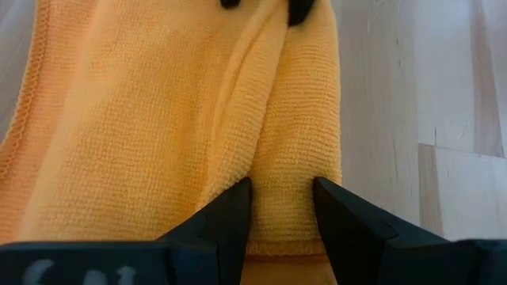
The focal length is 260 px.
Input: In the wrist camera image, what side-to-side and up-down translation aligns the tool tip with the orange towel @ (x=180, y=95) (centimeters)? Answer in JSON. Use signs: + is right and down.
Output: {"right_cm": -4.7, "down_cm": -3.5}
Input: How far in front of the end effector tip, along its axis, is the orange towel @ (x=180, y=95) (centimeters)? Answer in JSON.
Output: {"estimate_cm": 3.0}
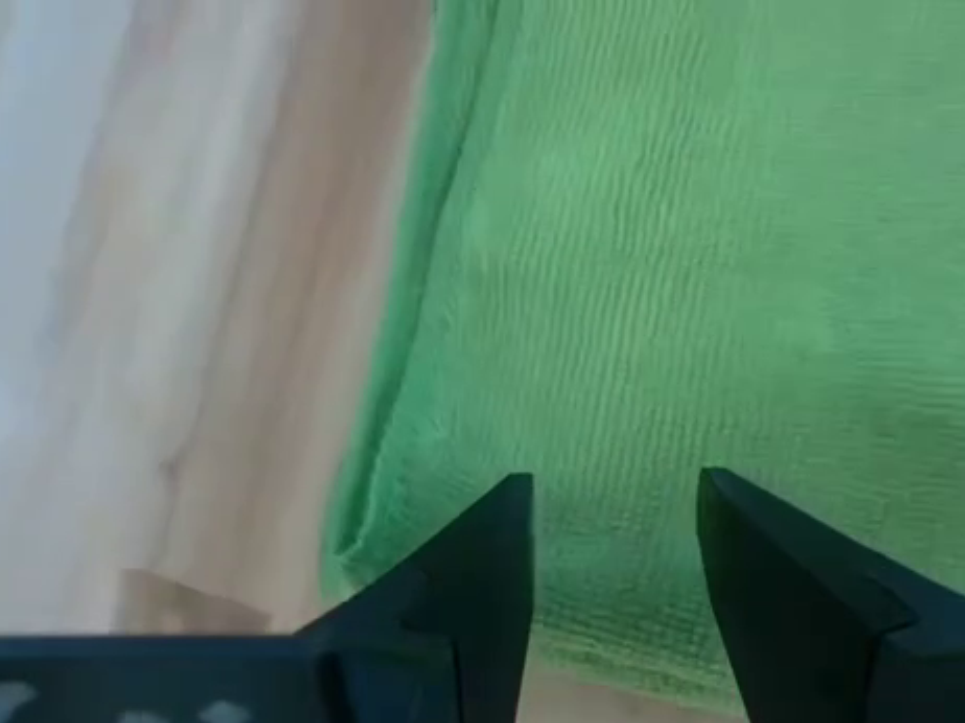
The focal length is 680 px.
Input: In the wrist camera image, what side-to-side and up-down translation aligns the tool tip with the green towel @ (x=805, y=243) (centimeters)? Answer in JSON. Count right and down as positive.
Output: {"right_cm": 3.8, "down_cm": -3.7}
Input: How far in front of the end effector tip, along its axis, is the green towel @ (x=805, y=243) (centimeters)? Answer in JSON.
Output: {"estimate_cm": 3.1}
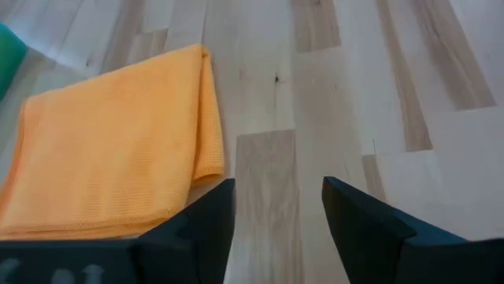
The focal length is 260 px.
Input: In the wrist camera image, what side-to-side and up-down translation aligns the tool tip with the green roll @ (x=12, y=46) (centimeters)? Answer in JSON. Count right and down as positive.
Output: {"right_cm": -32.7, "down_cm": -6.2}
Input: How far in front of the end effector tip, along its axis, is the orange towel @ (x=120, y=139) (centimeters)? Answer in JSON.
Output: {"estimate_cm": 10.5}
